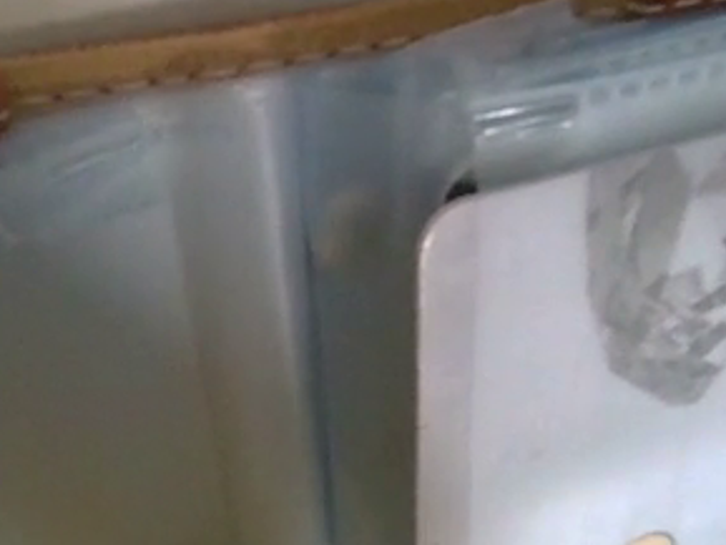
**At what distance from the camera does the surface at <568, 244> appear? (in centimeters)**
approx. 7 cm

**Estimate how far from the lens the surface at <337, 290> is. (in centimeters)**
approx. 7 cm

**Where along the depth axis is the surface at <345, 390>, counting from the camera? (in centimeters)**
approx. 8 cm

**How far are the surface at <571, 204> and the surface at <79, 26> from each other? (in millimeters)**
approx. 33 mm

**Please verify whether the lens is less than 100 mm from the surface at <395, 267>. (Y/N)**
Y

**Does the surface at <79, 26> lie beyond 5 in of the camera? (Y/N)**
N

